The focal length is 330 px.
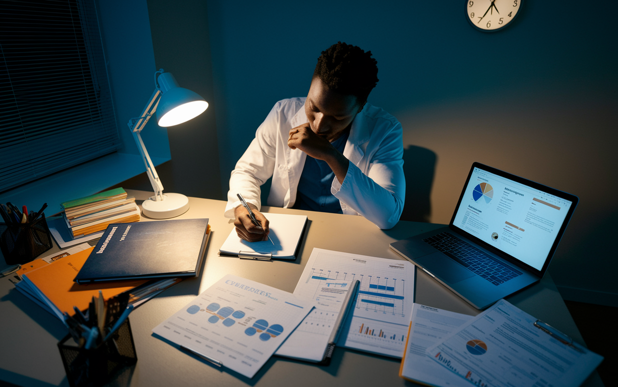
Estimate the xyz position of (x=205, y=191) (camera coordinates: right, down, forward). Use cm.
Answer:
(-78, -2, 251)

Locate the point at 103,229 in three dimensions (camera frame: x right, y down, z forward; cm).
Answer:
(-75, 13, 121)

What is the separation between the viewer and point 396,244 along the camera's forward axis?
3.71 ft

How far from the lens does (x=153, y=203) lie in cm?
136

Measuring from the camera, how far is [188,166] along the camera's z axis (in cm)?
226

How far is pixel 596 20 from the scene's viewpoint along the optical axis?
1.68m

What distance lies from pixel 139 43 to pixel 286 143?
985mm

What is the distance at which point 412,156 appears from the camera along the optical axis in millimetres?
2164

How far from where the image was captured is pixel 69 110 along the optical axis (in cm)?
175

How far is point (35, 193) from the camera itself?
61.9 inches

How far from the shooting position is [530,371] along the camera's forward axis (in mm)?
672

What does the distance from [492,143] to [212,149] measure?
6.28ft

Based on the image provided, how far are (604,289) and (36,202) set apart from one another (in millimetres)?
3194

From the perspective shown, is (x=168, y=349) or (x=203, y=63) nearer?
(x=168, y=349)

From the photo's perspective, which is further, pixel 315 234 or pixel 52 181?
pixel 52 181

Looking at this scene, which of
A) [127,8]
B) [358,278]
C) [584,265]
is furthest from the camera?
[584,265]

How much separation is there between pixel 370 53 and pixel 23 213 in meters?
1.34

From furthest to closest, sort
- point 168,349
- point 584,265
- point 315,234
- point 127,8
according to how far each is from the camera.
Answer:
point 584,265
point 127,8
point 315,234
point 168,349

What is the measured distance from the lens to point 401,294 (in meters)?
0.90

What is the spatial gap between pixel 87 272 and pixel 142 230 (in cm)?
25

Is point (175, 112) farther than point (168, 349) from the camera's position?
Yes

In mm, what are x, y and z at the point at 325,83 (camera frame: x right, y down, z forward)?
(63, -413, 1254)

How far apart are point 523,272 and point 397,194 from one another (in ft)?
1.66
